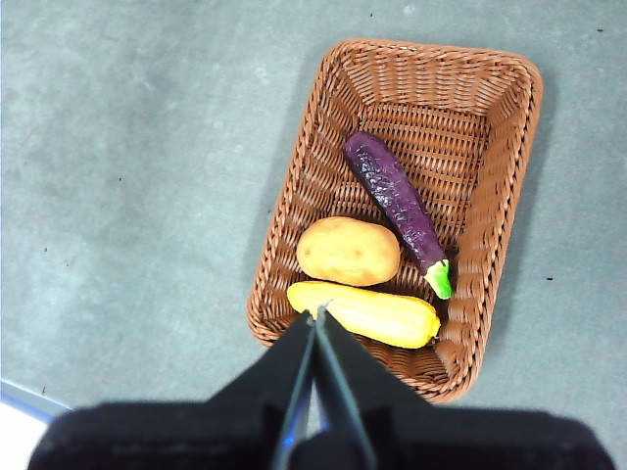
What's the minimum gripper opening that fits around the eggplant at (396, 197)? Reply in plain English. I'd put it at 3.1 centimeters.
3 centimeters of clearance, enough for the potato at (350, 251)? no
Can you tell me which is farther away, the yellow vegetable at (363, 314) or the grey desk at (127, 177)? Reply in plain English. That would be the grey desk.
